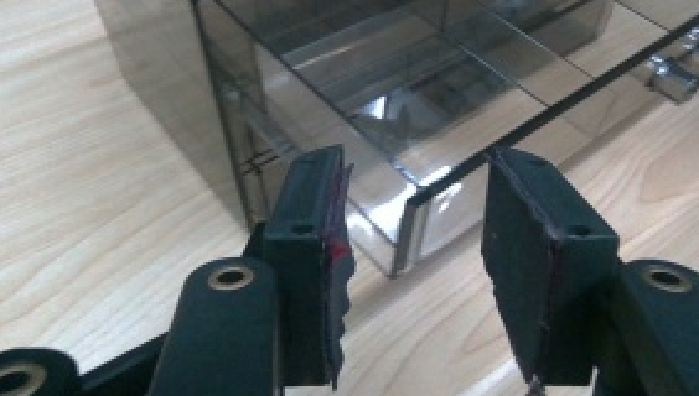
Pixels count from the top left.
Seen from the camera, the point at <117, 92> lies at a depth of 11.0 inches.
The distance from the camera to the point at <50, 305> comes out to 7.9 inches.
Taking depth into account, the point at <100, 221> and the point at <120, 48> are 3.4 inches apart.
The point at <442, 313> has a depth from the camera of 7.7 inches.
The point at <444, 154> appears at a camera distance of 9.5 inches.
